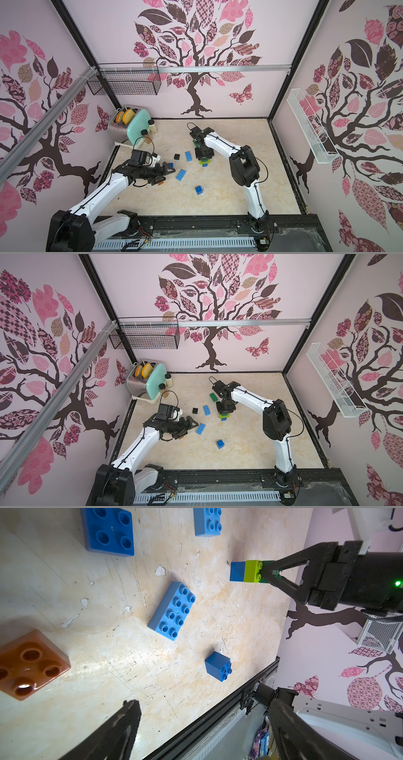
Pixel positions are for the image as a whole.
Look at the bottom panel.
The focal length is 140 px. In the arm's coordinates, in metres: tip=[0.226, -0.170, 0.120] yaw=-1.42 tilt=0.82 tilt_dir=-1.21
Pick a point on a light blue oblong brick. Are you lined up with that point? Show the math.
Light blue oblong brick: at (172, 610)
Where the gripper would land if it went straight down: (136, 653)
Offset right in the image ≈ 0.041 m
Offset up in the image ≈ 0.045 m
Image right, in the arm's axes = (cos(yaw), sin(yaw)) = (cos(-1.42), sin(-1.42)) = (0.150, -0.989)
Image up, in the arm's axes = (-sin(yaw), cos(yaw)) = (0.989, 0.150)
Move = offset right * image right + offset up * image up = 0.041 * (0.150, -0.989) + 0.045 * (0.989, 0.150) = (0.051, -0.034) m
New position = tip + move = (0.226, -0.170) + (0.051, -0.034) = (0.277, -0.204) m
Length of the move = sqrt(0.051^2 + (-0.034)^2) = 0.061 m
Lined up (within 0.02 m)? 0.061 >= 0.02, so no
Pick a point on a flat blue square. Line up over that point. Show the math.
Flat blue square: at (109, 529)
Where the gripper would land if it went straight down: (136, 653)
Offset right in the image ≈ -0.013 m
Offset up in the image ≈ 0.112 m
Image right, in the arm's axes = (cos(yaw), sin(yaw)) = (cos(-1.42), sin(-1.42)) = (0.150, -0.989)
Image up, in the arm's axes = (-sin(yaw), cos(yaw)) = (0.989, 0.150)
Move = offset right * image right + offset up * image up = -0.013 * (0.150, -0.989) + 0.112 * (0.989, 0.150) = (0.109, 0.030) m
New position = tip + move = (0.226, -0.170) + (0.109, 0.030) = (0.335, -0.140) m
Length of the move = sqrt(0.109^2 + 0.030^2) = 0.113 m
Already lined up (within 0.02 m)? 0.113 >= 0.02, so no
